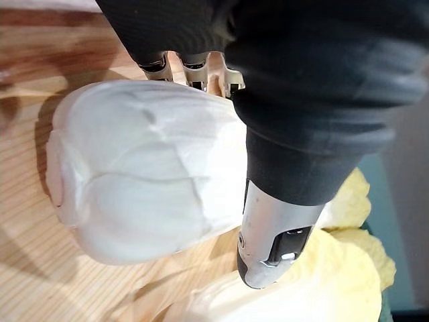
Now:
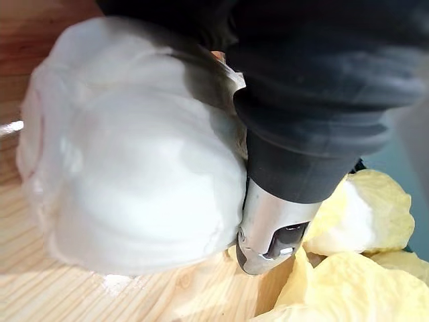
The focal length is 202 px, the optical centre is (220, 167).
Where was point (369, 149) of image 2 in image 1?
on the gripper
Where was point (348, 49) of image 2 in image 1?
on the gripper
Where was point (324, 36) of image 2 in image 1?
on the gripper
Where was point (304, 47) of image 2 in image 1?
on the gripper
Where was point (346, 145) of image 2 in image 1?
on the gripper
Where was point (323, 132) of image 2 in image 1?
on the gripper
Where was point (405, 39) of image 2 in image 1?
on the gripper
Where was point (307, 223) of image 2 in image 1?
on the gripper
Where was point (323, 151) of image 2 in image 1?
on the gripper
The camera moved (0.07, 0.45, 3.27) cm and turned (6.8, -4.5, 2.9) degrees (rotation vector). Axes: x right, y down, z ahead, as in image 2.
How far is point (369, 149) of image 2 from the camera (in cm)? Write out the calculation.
In image 1: it moves with the camera, so can't triangulate
Estimated depth ≈ 5.7 cm
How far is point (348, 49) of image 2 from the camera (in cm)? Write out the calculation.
In image 1: it moves with the camera, so can't triangulate
Estimated depth ≈ 4.3 cm
